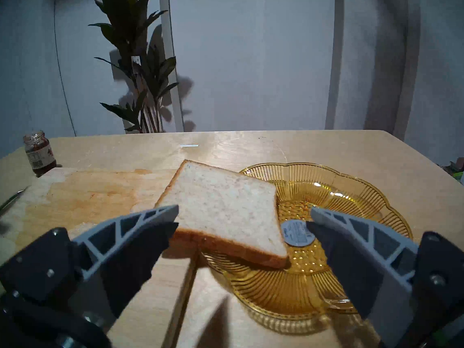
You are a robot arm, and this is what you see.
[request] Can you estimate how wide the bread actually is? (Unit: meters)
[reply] 0.126
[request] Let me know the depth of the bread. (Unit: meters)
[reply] 0.199
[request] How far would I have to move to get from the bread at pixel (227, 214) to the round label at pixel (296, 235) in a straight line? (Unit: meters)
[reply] 0.081
